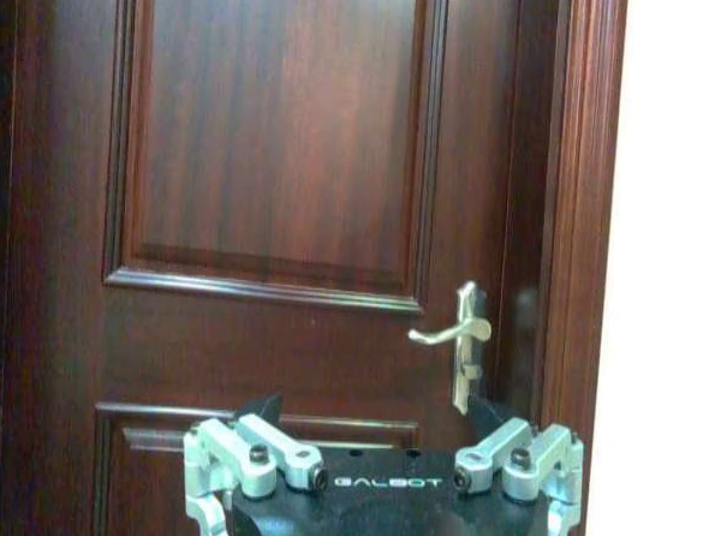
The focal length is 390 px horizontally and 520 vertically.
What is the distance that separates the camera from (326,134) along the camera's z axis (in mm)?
556

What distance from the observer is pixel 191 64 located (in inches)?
21.01

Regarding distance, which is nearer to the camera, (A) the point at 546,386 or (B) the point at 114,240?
(A) the point at 546,386

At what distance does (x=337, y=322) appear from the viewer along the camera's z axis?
0.560m

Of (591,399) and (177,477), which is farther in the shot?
(177,477)

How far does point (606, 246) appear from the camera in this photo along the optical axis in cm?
47.6

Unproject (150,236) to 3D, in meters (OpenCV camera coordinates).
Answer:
(-0.281, -0.033, 0.530)

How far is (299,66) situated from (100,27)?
263mm

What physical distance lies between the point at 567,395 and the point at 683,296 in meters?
0.202

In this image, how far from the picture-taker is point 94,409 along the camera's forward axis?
52.2cm

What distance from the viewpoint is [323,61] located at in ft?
1.819

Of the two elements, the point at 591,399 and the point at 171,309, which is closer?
the point at 591,399

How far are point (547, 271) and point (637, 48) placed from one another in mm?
248

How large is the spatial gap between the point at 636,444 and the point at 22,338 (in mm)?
816

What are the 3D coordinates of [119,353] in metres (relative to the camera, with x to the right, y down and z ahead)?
(-0.322, 0.087, 0.525)

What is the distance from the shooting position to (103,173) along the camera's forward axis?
519 millimetres

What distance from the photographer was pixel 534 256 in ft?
1.682

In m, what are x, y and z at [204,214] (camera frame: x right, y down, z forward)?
(-0.210, -0.055, 0.538)

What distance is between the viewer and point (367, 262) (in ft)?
1.853

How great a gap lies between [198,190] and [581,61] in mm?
507

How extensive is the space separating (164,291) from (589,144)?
1.859 feet
